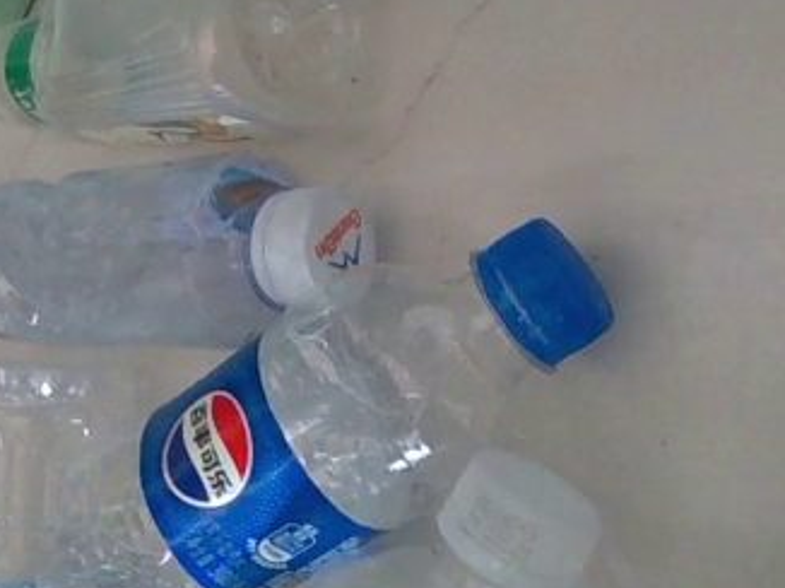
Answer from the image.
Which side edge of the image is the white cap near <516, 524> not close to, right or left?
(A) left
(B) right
(A) left
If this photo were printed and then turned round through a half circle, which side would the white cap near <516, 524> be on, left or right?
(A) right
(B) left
(B) left
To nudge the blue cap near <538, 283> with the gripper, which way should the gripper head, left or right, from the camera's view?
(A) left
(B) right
(B) right
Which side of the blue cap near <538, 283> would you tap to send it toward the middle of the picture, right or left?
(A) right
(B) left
(A) right
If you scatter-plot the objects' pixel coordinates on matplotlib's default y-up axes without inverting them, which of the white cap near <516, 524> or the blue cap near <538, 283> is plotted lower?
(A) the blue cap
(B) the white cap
(A) the blue cap
